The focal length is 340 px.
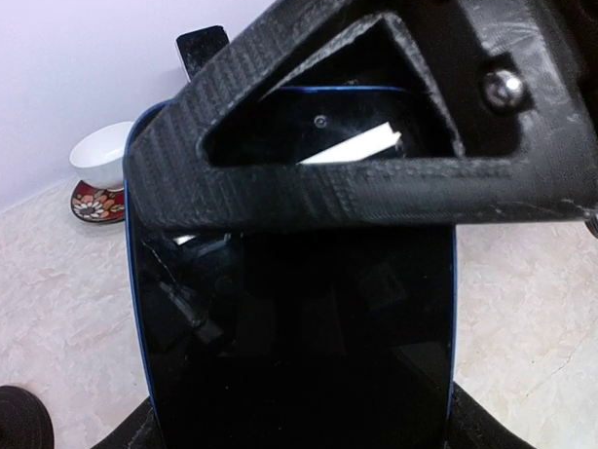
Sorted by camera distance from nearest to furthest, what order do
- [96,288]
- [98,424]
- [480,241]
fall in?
[98,424], [96,288], [480,241]

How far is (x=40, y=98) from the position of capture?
0.40 m

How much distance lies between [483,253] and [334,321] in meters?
0.34

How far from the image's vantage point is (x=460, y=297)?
1.004ft

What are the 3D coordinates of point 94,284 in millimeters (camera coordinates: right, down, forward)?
(-224, 66, 328)

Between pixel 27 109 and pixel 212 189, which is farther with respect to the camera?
pixel 27 109

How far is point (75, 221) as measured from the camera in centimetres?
40.4

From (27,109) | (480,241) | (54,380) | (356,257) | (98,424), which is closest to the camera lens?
(356,257)

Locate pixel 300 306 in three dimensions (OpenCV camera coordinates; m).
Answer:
(0.000, 0.017, 0.069)

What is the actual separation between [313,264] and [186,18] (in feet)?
1.81

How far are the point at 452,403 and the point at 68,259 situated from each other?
0.43 m

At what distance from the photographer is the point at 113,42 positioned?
1.393ft

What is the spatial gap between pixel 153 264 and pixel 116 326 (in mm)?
282

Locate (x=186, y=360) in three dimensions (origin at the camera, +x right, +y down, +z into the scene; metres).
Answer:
(-0.025, 0.030, 0.069)

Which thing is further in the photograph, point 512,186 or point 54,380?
point 54,380

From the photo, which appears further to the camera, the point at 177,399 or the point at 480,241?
the point at 480,241

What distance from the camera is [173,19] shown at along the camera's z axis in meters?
0.46

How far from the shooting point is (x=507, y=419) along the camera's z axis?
21.3cm

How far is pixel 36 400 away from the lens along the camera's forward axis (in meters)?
0.22

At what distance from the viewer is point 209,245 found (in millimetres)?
68

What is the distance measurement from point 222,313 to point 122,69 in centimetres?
53.9

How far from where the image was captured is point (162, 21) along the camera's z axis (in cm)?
44.8

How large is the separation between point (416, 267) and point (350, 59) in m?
0.04
